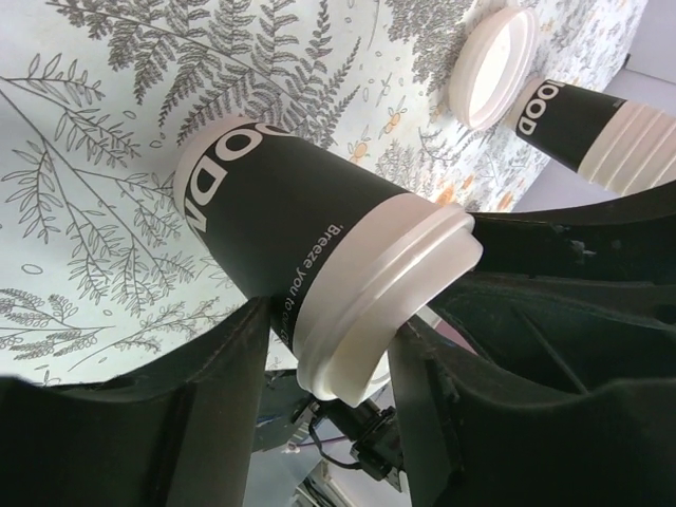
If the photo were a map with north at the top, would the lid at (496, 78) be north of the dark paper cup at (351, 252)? Yes
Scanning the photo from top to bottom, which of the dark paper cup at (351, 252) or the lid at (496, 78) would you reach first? The lid
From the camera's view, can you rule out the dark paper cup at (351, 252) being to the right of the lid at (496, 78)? Yes
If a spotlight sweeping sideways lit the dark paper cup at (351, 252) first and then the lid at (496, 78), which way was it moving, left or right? Right
